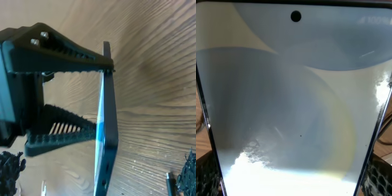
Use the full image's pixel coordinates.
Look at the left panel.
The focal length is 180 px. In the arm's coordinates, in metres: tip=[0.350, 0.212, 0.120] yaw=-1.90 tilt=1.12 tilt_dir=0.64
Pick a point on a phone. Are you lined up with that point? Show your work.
Phone: pixel (107, 136)
Going straight down, the gripper lands at: (102, 162)
Offset right in the picture: about 0.009 m
Offset up in the picture: about 0.015 m
Picture right, in the arm's axes = (cos(yaw), sin(yaw)) = (cos(-1.90), sin(-1.90)) = (-0.323, -0.946)
Picture up, in the arm's axes = (-sin(yaw), cos(yaw)) = (0.946, -0.323)
Move = offset right * picture right + offset up * picture up = 0.009 * (-0.323, -0.946) + 0.015 * (0.946, -0.323) = (0.011, -0.013) m
New position = tip + move = (0.350, 0.212) + (0.011, -0.013) = (0.361, 0.199) m
Distance to move = sqrt(0.011^2 + (-0.013)^2) = 0.017 m
Lined up (within 0.02 m)? 0.017 < 0.02, so yes
